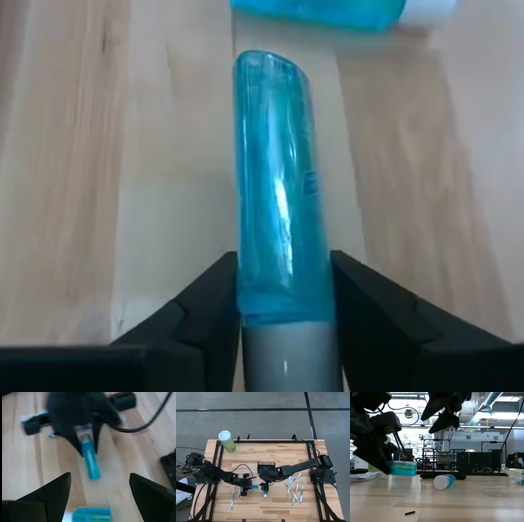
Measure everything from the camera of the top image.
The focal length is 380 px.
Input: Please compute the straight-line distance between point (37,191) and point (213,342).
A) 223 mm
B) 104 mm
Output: B
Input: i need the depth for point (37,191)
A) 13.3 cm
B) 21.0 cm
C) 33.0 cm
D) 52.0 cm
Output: A
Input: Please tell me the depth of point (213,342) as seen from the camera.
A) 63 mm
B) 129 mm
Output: A
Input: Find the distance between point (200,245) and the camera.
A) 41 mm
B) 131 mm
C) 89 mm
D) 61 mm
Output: B
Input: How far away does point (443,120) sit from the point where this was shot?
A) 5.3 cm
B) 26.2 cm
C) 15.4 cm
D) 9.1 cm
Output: C
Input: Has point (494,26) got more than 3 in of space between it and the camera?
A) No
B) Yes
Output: B
